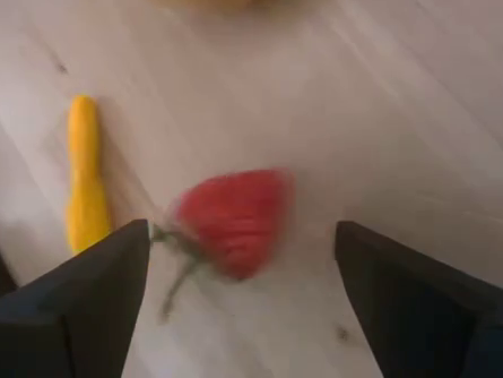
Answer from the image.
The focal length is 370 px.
### From the tips of the fingers, how far is it to the red strawberry at column 234, row 220? Tell me briefly.
Estimated at 0.006 m.

